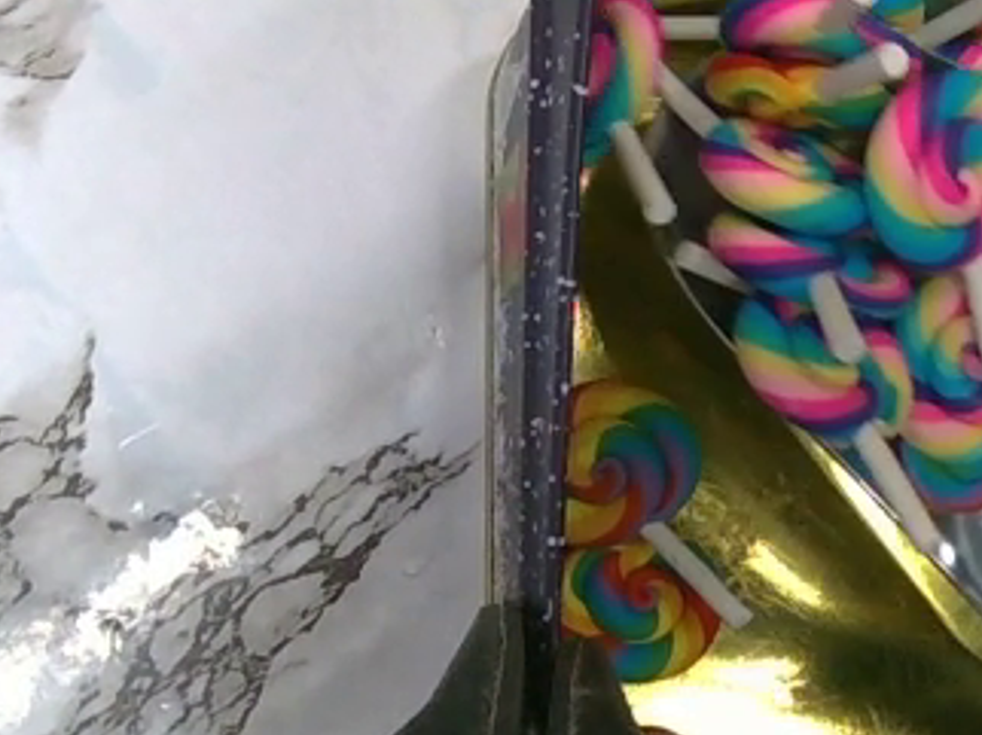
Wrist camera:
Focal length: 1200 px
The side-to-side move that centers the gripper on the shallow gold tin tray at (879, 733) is 0.051 m right.
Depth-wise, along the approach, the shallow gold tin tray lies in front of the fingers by 0.018 m.
